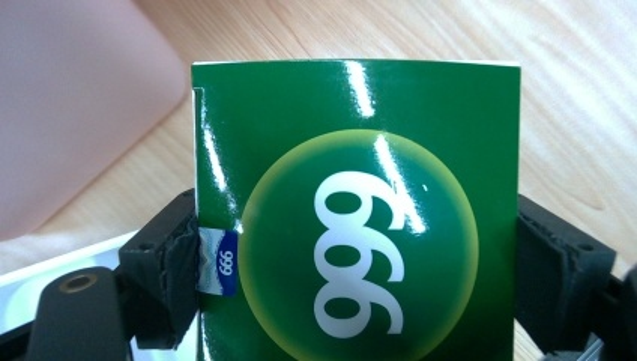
| farther-by the spot at pixel (173, 110) vs the spot at pixel (305, 179) | 126mm. |
| camera range to the spot at pixel (424, 303) | 76mm. |
| the spot at pixel (212, 269) depth from viewpoint | 78mm. |
| real distance the spot at pixel (212, 269) to the spot at pixel (305, 179) | 31mm. |
| farther of the spot at pixel (53, 122) and the spot at pixel (361, 328) | The spot at pixel (53, 122). |
| the spot at pixel (36, 262) depth | 196mm. |
